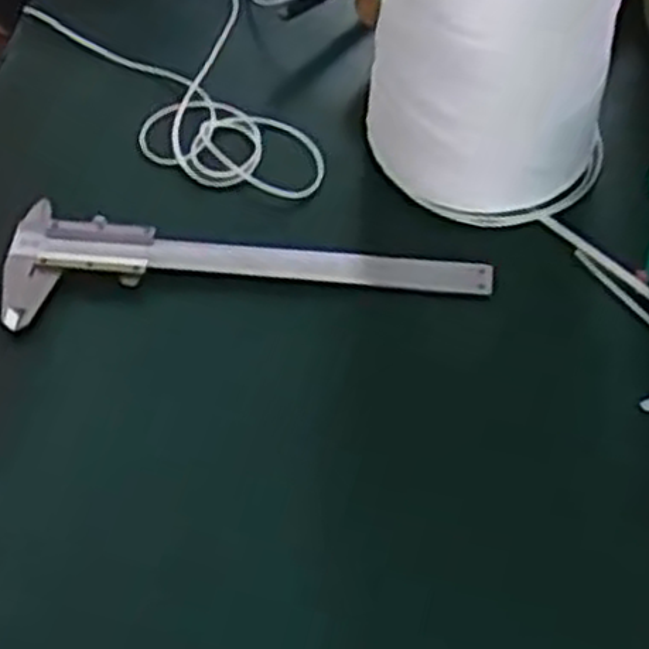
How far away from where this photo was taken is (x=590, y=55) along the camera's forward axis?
427mm

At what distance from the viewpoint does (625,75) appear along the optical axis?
0.548 meters

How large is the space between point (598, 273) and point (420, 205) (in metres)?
0.089

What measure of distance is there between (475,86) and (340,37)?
0.479ft

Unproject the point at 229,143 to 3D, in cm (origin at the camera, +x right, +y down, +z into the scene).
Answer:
(-4.9, -9.4, 53.7)

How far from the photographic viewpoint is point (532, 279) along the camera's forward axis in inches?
18.88

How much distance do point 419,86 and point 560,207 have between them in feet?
0.305

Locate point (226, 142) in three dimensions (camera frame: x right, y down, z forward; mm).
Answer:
(-51, -95, 538)

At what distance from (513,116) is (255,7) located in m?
0.202

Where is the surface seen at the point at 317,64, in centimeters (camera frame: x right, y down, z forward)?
(-0.4, -14.5, 57.0)

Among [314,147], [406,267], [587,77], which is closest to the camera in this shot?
[587,77]

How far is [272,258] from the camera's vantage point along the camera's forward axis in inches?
19.39

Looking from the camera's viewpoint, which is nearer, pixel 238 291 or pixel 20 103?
pixel 238 291

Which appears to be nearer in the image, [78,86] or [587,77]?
[587,77]

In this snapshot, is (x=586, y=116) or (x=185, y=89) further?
(x=185, y=89)

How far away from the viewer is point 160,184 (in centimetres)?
52.8

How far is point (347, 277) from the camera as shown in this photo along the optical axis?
1.592 ft

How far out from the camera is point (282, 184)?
516mm

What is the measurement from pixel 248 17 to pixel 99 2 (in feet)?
0.436

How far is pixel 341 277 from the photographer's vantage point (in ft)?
1.594

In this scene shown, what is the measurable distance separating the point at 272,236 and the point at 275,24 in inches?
5.52

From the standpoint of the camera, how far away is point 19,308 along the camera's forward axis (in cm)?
48.3

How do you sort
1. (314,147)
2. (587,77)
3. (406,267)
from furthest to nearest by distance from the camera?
(314,147) > (406,267) > (587,77)
